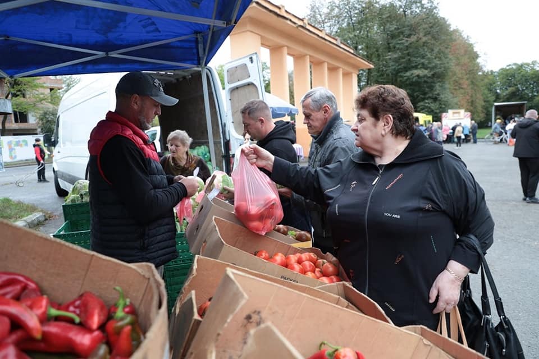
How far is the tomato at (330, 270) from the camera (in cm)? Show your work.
Edges: (321, 269), (338, 269)
Physical span ~ 10.3 cm
Apparent span = 338 - 321 = 17 px
Focal length ~ 380 px
Distance = focal length * physical span / apparent span = 380 * 10.3 / 17 = 230.2 cm
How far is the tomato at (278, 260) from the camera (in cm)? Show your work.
Edges: (269, 258), (286, 265)
Physical span ~ 11.3 cm
Apparent span = sqrt((286 - 269)**2 + (265 - 258)**2) = 18 px
Distance = focal length * physical span / apparent span = 380 * 11.3 / 18 = 238.6 cm
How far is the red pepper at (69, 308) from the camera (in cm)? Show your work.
Edges: (76, 297), (76, 323)
Physical span ~ 7.3 cm
Apparent span = 323 - 297 = 26 px
Distance = focal length * physical span / apparent span = 380 * 7.3 / 26 = 106.7 cm
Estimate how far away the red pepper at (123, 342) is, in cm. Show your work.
Edges: (126, 325), (126, 358)
Physical span ~ 8.4 cm
Apparent span = 358 - 325 = 33 px
Distance = focal length * physical span / apparent span = 380 * 8.4 / 33 = 96.7 cm
